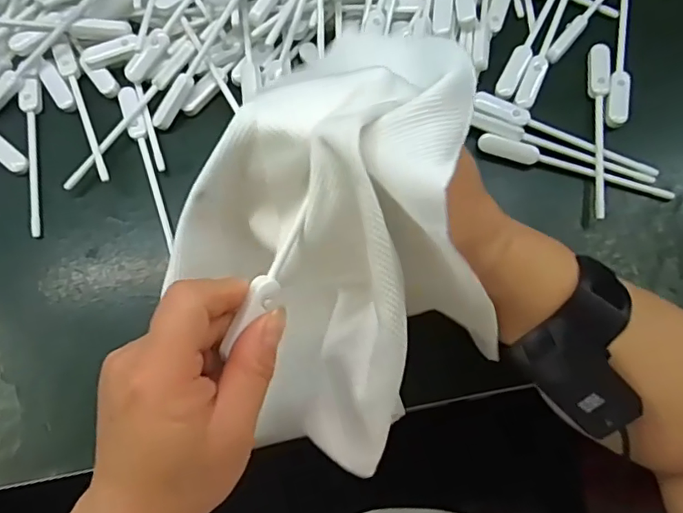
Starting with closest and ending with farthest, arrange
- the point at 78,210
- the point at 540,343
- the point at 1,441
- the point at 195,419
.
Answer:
the point at 195,419 → the point at 540,343 → the point at 1,441 → the point at 78,210

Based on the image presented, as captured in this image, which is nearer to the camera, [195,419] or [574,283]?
[195,419]

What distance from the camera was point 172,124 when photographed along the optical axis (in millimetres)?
405

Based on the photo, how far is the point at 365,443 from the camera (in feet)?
0.92

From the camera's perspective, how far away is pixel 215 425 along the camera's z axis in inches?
8.60

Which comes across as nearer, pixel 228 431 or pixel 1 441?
pixel 228 431

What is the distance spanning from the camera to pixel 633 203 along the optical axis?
1.269 ft

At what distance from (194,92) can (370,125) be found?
0.719 feet

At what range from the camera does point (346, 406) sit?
0.927 ft

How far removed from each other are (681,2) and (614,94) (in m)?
0.12

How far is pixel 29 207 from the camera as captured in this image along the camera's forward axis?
38.9 cm

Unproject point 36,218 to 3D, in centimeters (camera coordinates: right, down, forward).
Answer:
(-22.2, -2.8, 38.8)

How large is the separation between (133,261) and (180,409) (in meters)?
0.20

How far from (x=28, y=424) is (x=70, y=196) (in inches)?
6.35

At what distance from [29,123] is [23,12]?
3.27 inches

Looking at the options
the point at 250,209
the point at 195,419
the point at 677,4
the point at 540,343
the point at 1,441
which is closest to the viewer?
the point at 195,419

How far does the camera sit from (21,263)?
0.38 metres

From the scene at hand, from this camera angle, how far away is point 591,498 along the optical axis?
1.737 feet

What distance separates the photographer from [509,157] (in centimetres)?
39.1

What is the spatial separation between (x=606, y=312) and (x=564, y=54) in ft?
0.75

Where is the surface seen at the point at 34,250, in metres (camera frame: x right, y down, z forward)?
(-0.219, -0.004, 0.381)

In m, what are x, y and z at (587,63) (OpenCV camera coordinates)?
(0.191, -0.150, 0.413)

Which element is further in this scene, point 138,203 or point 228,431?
point 138,203
